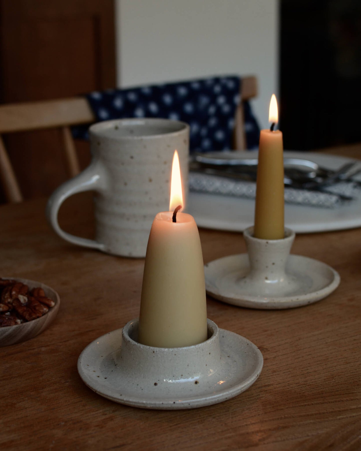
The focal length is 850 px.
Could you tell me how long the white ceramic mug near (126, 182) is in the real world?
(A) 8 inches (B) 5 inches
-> B
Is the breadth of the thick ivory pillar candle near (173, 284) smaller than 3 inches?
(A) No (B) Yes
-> B
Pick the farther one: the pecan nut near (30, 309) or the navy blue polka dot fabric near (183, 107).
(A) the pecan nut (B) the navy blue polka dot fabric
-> B
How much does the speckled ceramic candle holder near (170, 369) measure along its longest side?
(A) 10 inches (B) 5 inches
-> B
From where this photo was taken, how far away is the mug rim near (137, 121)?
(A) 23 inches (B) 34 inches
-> B
